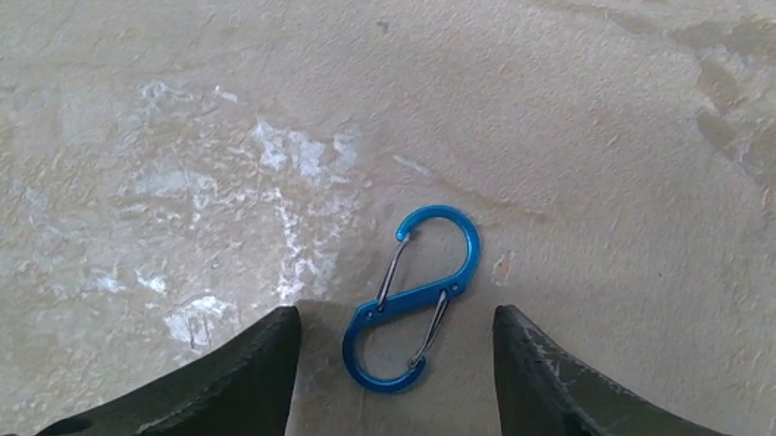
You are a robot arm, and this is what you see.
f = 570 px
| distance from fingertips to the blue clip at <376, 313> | 0.6 cm |
